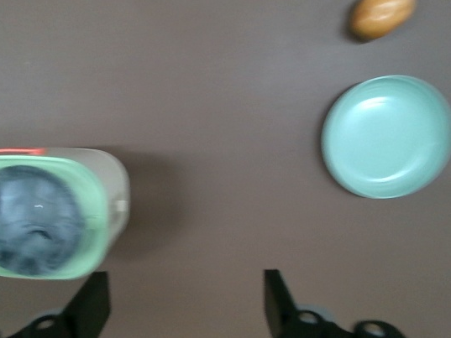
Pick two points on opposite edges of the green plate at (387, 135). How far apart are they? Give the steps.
Physical size: about 19.9 cm
Edge pixels: (388, 75), (388, 197)
Size in the image = 197 - 75 = 122 px
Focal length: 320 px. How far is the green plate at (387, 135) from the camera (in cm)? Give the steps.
Depth = focal length * physical size / size in the image = 320 * 19.9 / 122 = 52.2 cm
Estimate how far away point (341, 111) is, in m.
0.520
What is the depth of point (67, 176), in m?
0.388
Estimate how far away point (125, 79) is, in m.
0.535
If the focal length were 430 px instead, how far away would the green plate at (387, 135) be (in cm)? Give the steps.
Depth = focal length * physical size / size in the image = 430 * 19.9 / 122 = 70.1 cm
